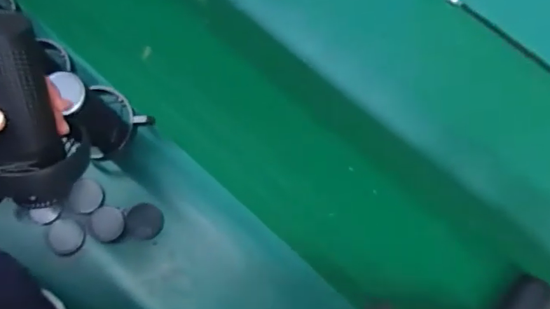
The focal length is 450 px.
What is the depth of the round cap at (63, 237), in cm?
62.3
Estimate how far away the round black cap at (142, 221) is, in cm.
63.4
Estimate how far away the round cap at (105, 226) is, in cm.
62.4
